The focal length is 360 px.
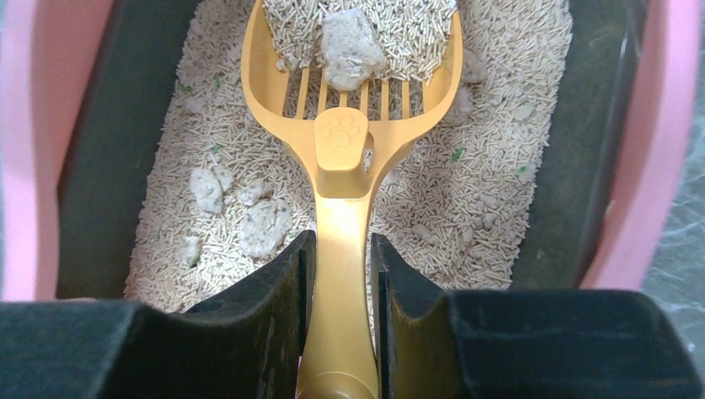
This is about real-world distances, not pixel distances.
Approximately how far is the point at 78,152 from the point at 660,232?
240 mm

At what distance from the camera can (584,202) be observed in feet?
0.55

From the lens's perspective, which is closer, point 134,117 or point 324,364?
point 324,364

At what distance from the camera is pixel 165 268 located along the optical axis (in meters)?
0.23

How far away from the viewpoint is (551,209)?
19.0 centimetres

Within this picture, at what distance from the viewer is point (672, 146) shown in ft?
0.38

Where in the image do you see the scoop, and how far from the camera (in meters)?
[342,141], 0.127 meters

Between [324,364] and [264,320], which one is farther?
[324,364]

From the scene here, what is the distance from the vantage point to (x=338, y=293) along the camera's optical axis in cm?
12.4

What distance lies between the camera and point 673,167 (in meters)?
0.12

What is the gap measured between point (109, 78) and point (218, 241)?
0.10m

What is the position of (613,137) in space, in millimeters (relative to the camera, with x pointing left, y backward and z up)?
(-115, -162, 27)

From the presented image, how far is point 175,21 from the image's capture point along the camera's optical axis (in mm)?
215

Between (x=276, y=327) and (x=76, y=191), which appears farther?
(x=76, y=191)

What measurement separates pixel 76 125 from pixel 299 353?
0.15 meters

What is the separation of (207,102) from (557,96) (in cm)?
21.0

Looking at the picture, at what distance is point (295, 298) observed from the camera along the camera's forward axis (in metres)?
0.10

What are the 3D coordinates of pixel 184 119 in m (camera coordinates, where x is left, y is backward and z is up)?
(0.110, -0.227, 0.050)
